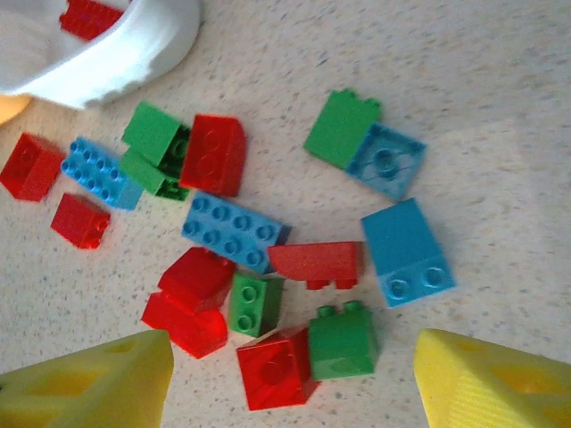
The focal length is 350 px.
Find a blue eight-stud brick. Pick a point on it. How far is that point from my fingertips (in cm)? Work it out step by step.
Where the fingertips would meet: at (292, 347), depth ≈ 9.3 cm
Blue eight-stud brick: at (234, 232), depth ≈ 21.2 cm
Forward = object depth - fingertip depth = 21.2 - 9.3 = 11.9 cm
Right of the fingertips ≈ -3.3 cm
Down from the fingertips ≈ -2.6 cm
Total distance = √(forward² + right² + down²) = √(11.9² + (-3.3)² + (-2.6)²) = 12.6 cm
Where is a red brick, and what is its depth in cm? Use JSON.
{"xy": [87, 16], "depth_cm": 26.3}
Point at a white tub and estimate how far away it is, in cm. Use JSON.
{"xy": [134, 62], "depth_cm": 22.8}
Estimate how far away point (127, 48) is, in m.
0.21
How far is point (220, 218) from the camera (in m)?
0.21
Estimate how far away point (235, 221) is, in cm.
20.9
